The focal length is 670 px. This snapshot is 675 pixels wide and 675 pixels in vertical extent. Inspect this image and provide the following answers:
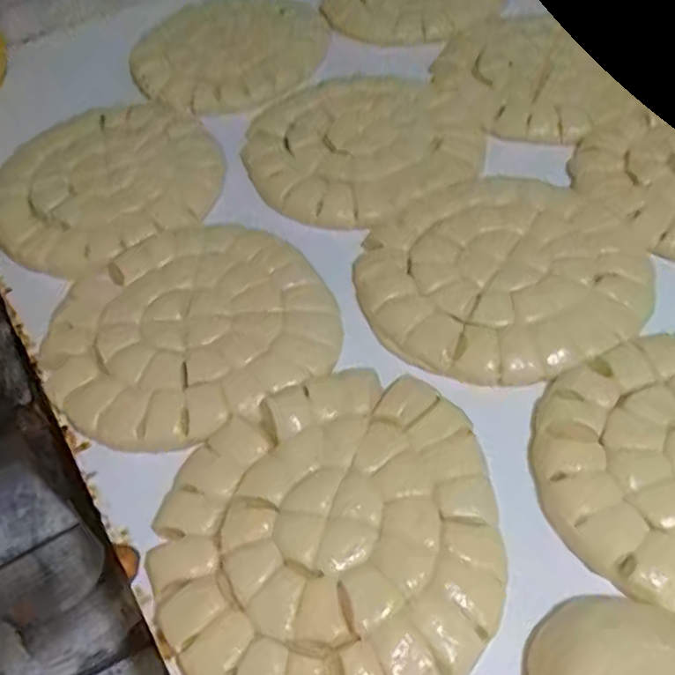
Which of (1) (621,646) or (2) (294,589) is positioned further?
(2) (294,589)

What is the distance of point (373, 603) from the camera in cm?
56.4

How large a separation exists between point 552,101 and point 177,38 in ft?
1.89

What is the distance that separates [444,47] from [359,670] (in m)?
0.87

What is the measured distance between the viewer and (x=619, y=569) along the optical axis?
58.1 cm

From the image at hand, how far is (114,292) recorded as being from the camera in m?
0.76

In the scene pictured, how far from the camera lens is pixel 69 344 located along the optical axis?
73.0 cm

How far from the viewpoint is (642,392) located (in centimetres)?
67.0

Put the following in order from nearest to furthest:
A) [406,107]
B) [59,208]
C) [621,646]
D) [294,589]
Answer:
[621,646] → [294,589] → [59,208] → [406,107]

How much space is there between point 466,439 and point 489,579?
13.2cm

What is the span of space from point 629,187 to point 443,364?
0.35 metres

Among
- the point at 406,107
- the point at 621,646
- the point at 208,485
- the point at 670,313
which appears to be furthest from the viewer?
the point at 406,107

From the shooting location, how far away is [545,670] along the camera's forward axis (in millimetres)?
529

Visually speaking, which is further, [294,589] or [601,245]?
[601,245]

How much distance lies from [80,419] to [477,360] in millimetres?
415

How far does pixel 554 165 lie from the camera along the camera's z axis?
87.7 cm

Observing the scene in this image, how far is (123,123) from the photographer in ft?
2.99

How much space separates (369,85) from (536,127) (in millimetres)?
242

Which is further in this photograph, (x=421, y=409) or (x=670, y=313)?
(x=670, y=313)

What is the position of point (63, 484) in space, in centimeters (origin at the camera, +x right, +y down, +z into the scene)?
(-47.4, 25.4, 116.9)

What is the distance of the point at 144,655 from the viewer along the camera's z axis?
1320 millimetres

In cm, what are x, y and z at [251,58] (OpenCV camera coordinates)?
(-12.8, -41.5, 100.4)

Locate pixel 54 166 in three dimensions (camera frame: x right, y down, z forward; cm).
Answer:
(-35.3, -21.3, 84.2)
